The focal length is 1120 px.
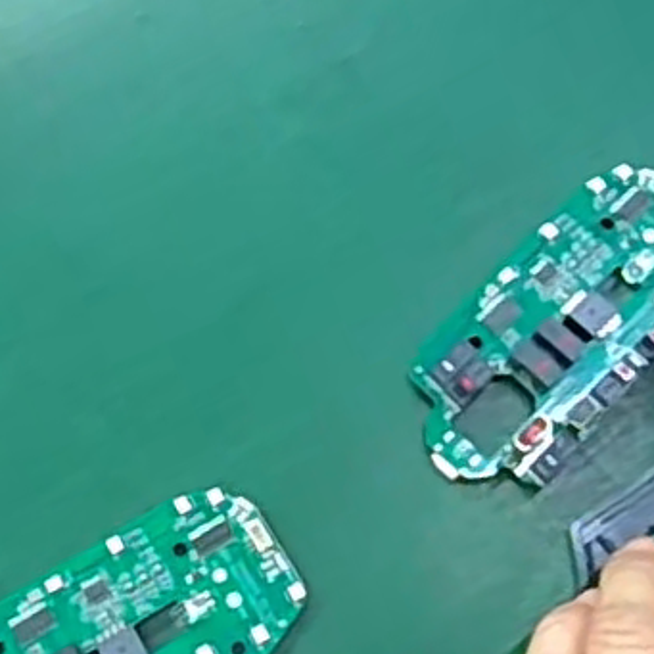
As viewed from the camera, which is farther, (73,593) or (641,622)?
(73,593)

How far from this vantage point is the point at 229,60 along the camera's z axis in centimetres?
32.5

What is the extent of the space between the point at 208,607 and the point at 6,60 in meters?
0.168

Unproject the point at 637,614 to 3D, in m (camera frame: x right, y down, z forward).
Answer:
(0.062, 0.057, 0.224)

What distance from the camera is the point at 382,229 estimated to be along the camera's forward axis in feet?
1.039

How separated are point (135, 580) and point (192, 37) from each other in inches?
6.15

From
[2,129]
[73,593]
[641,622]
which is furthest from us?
[2,129]

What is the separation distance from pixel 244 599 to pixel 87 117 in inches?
5.67

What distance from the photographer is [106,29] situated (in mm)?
329

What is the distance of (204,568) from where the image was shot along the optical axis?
27.2cm

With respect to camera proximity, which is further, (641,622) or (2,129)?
(2,129)

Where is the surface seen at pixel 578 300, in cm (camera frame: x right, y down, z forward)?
(6.5, -0.7, 29.4)

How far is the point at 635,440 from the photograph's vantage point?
11.29 inches

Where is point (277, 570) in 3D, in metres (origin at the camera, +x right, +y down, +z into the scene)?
(-0.012, 0.059, 0.272)

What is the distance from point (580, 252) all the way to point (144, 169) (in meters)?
0.121

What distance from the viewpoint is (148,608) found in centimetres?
26.8

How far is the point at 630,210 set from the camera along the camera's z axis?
0.305 meters

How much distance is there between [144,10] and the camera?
33.0 centimetres

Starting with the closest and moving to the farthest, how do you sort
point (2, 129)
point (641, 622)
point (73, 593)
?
point (641, 622)
point (73, 593)
point (2, 129)

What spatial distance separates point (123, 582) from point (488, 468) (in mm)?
94

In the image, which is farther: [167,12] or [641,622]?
[167,12]

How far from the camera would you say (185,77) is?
32.4cm
